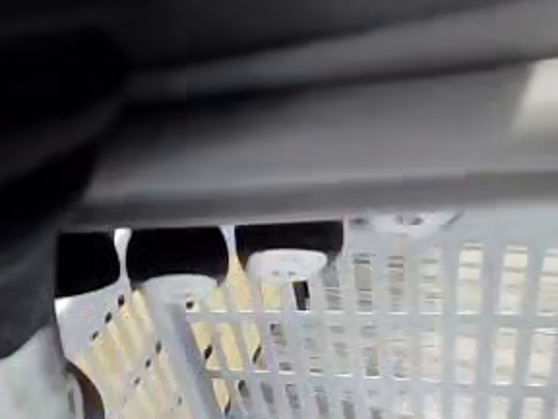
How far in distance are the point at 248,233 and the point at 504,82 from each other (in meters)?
0.055

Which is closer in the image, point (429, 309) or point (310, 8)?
point (310, 8)

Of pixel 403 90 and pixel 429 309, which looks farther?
pixel 429 309

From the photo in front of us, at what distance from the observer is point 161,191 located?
6.6cm

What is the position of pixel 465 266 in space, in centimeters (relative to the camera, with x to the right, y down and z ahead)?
(7.7, 2.5, 26.4)

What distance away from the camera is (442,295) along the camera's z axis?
0.274m

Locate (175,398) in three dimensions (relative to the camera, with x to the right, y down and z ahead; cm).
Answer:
(-5.5, 10.3, 30.5)

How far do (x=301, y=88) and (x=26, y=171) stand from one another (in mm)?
30

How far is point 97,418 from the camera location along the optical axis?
0.115 m

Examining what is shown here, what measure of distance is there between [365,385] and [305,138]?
26.7 centimetres

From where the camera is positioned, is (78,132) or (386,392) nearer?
(78,132)

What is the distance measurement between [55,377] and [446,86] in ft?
0.209

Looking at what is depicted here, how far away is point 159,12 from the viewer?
0.062 meters

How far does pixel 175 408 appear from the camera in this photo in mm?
306

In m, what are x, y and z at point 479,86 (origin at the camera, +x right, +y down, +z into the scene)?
(0.018, -0.011, 0.061)

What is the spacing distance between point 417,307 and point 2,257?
0.801 ft

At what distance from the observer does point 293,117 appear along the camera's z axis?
63 millimetres

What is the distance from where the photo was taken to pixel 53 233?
62 millimetres

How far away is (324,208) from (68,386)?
52 millimetres

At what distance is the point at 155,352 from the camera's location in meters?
0.287

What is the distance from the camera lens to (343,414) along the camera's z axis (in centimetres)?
32.0
